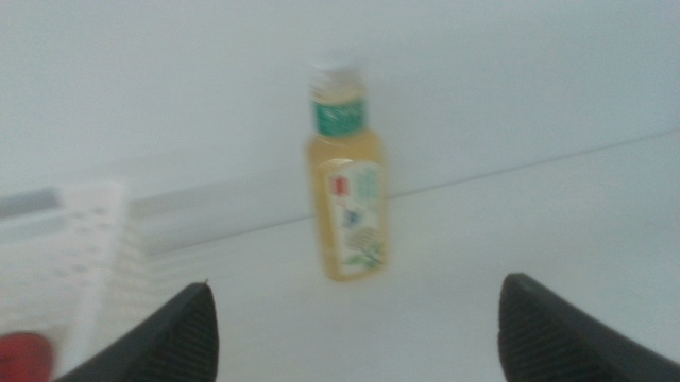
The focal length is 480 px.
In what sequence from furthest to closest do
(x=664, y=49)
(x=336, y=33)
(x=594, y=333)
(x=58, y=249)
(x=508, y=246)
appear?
(x=664, y=49) → (x=508, y=246) → (x=336, y=33) → (x=58, y=249) → (x=594, y=333)

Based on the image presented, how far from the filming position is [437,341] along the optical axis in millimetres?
396

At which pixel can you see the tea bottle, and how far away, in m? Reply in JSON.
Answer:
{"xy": [347, 181], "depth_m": 0.384}

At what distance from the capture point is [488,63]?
48.3 centimetres

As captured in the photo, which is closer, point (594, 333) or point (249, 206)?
point (594, 333)

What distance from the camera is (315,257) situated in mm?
495

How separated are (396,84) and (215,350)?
0.392 m

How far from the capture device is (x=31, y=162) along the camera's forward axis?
1.437ft

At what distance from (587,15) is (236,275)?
0.432 meters

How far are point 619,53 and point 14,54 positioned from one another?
0.569 m

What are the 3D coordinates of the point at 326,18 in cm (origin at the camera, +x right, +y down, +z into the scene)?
(-1.2, -15.1, 42.3)

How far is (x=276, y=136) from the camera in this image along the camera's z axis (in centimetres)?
47.8

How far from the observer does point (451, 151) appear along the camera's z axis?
1.759 ft

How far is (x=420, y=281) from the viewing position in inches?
17.84

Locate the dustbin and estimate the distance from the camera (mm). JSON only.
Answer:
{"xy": [79, 239], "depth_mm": 379}

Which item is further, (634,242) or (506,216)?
(506,216)

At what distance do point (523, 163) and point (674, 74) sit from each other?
7.39 inches

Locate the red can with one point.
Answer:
(16, 350)

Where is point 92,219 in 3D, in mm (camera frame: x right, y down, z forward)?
(-189, 22, 371)

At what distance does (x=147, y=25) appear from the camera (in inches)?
15.54
